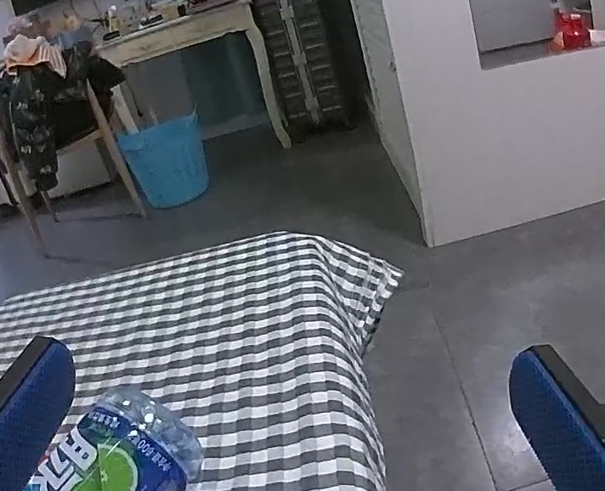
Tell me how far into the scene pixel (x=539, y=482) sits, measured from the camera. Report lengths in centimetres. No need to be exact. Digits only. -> 73
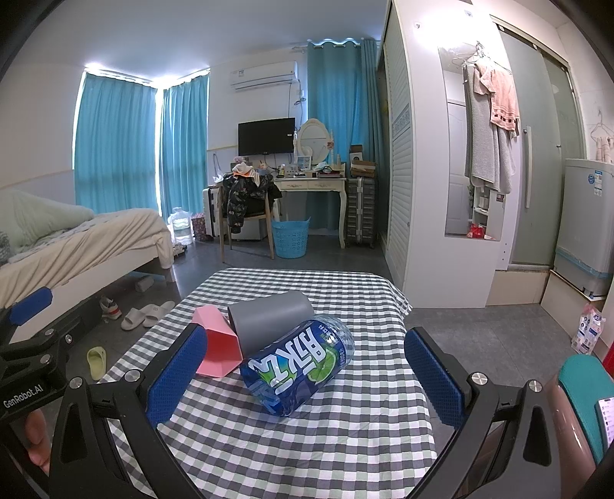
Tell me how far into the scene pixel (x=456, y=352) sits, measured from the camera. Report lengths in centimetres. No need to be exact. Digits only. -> 89
